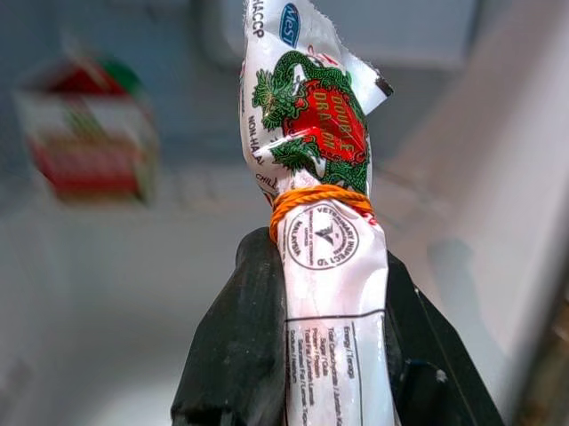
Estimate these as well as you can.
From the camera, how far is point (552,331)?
23.9 centimetres
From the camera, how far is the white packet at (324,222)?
7.2 centimetres
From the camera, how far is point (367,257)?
6.9 centimetres
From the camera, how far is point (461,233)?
29.4 centimetres
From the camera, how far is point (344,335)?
6.3 centimetres
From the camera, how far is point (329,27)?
9.5 centimetres
